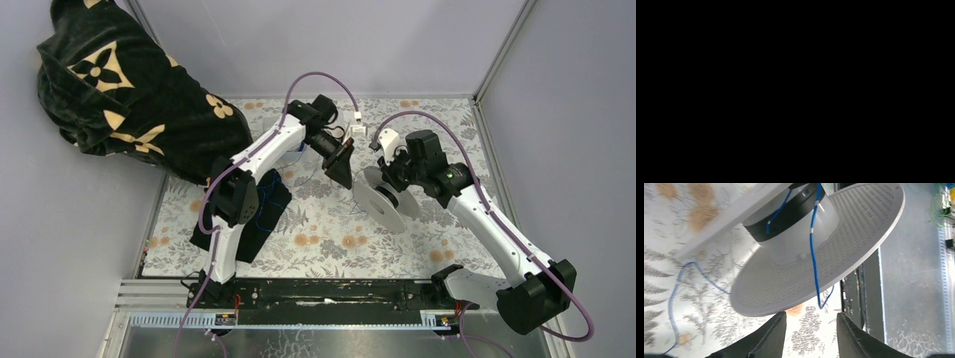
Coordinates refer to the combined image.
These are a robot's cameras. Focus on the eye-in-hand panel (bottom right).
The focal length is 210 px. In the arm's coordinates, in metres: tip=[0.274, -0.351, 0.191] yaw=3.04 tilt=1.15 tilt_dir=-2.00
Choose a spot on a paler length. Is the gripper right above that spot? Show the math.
Paler length: pixel (670, 304)
Where the gripper would land: (735, 319)
Offset right in the picture ≈ -0.078 m
Offset up in the picture ≈ 0.015 m
Picture right, in the arm's axes = (cos(yaw), sin(yaw)) = (cos(3.04), sin(3.04)) = (-0.995, 0.101)
Picture up, in the arm's axes = (-sin(yaw), cos(yaw)) = (-0.101, -0.995)
Move = offset right × picture right + offset up × picture up = -0.078 × (-0.995, 0.101) + 0.015 × (-0.101, -0.995) = (0.076, -0.023) m
Goal = tip + move = (0.274, -0.351) + (0.076, -0.023) = (0.350, -0.374) m
Distance to move = √(0.076² + (-0.023)²) = 0.079 m
Lined up (within 0.02 m)? 0.079 ≥ 0.02, so no
